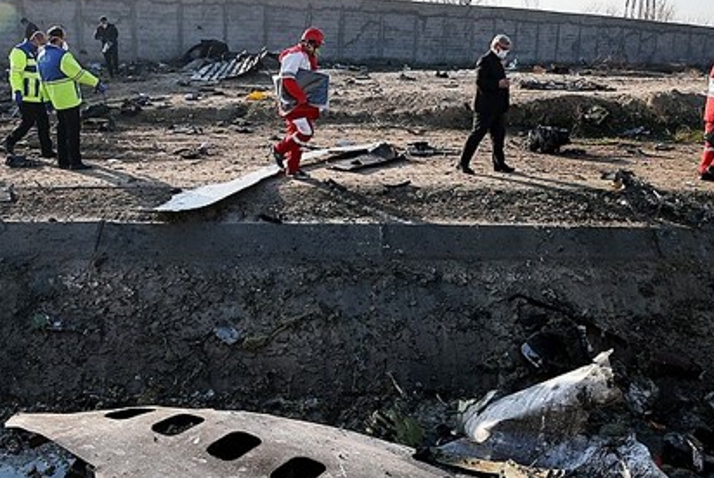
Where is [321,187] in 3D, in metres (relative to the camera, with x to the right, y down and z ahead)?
(-0.38, -0.55, 8.45)

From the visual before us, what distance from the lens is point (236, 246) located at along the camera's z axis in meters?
7.41

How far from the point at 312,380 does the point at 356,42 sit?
2169 centimetres

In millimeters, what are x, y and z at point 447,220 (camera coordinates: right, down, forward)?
(910, -181, 7808)

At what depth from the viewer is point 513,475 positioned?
4932 millimetres

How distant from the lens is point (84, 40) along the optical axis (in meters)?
22.4

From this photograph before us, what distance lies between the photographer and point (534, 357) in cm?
659

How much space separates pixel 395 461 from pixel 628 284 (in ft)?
11.7

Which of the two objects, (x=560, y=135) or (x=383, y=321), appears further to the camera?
(x=560, y=135)

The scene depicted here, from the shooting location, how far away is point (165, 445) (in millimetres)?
4960

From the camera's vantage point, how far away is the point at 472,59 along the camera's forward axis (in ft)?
94.3

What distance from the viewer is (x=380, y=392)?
656 centimetres

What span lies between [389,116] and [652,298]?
7.16 meters

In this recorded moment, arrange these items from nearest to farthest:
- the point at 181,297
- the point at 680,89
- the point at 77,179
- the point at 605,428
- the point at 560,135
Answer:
1. the point at 605,428
2. the point at 181,297
3. the point at 77,179
4. the point at 560,135
5. the point at 680,89

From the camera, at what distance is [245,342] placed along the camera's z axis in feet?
22.2

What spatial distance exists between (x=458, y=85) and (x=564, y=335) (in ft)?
34.6

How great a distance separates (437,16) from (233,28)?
301 inches

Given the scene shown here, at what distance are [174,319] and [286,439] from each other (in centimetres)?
231

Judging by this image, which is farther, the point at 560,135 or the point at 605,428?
the point at 560,135

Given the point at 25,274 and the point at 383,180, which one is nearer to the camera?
the point at 25,274

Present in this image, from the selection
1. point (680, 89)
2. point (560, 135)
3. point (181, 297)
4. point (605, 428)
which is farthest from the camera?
point (680, 89)

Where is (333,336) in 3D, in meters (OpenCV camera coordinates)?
(-0.20, 0.86, 6.86)

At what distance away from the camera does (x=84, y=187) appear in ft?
27.4
